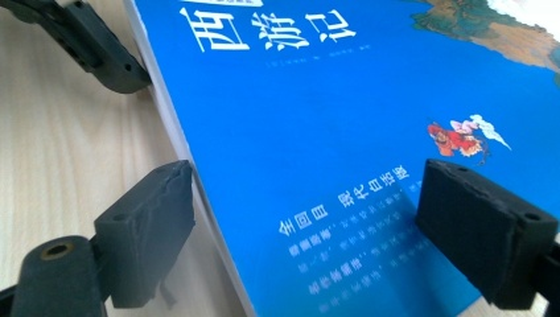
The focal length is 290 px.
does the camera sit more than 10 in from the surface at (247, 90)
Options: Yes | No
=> No
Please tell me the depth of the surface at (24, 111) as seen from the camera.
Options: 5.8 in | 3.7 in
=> 5.8 in
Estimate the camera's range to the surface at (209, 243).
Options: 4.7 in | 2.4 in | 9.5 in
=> 4.7 in
